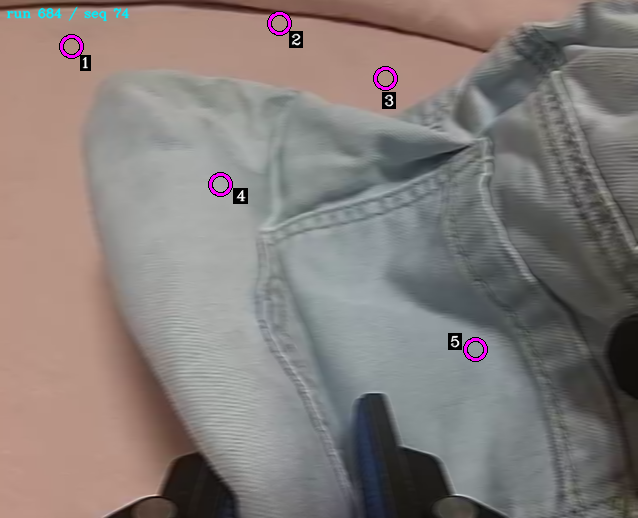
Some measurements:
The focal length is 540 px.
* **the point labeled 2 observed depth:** 46.5 cm
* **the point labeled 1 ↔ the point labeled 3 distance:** 26.4 cm
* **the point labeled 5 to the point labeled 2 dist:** 41.0 cm
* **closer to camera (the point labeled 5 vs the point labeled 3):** the point labeled 5
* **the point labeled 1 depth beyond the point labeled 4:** 24.4 cm
